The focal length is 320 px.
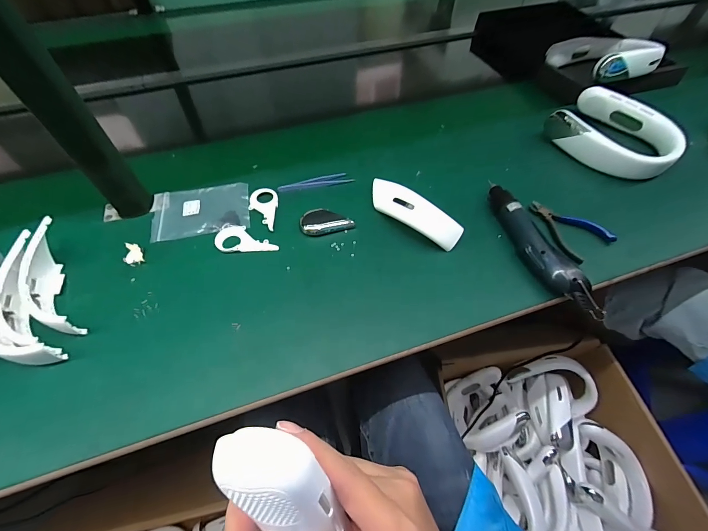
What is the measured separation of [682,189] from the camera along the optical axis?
0.571 metres

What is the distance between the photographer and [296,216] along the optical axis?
51.8cm

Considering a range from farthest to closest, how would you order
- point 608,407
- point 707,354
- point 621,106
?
point 608,407, point 707,354, point 621,106

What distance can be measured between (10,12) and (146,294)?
0.323m

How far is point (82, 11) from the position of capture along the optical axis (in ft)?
3.417

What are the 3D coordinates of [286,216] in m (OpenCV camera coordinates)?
(-0.109, -0.078, 0.518)

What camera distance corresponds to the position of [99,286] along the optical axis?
448 mm

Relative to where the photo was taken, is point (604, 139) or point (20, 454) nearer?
point (20, 454)

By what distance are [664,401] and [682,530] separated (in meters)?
0.345

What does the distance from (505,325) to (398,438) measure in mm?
411

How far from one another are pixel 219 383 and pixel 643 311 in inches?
35.86

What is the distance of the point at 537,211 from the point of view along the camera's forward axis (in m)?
0.523

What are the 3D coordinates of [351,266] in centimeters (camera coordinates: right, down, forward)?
(-0.3, 0.2, 47.2)

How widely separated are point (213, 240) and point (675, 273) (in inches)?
37.26

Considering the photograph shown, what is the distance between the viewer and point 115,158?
44.9 centimetres

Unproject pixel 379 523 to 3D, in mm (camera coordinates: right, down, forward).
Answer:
(13, 136, 170)

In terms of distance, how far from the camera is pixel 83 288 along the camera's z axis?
445mm

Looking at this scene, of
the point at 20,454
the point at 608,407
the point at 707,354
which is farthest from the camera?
the point at 608,407

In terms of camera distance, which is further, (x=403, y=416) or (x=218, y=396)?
(x=403, y=416)

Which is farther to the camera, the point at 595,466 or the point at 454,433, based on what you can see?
the point at 595,466

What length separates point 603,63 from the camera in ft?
2.170

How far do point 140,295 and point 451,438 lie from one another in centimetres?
49.2

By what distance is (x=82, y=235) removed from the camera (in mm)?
500
